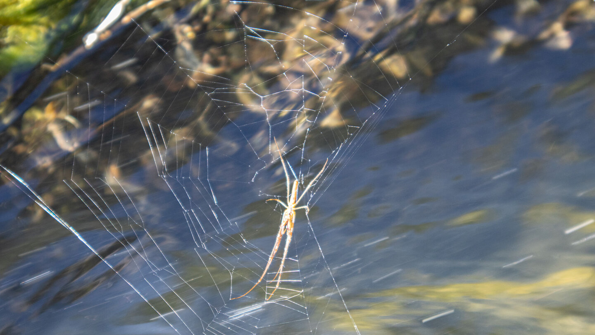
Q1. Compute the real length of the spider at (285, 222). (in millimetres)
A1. Measured along its longest side, the spider at (285, 222) is about 42 mm.

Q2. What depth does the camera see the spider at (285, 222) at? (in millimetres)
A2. The estimated depth of the spider at (285, 222) from the camera is 115 mm.

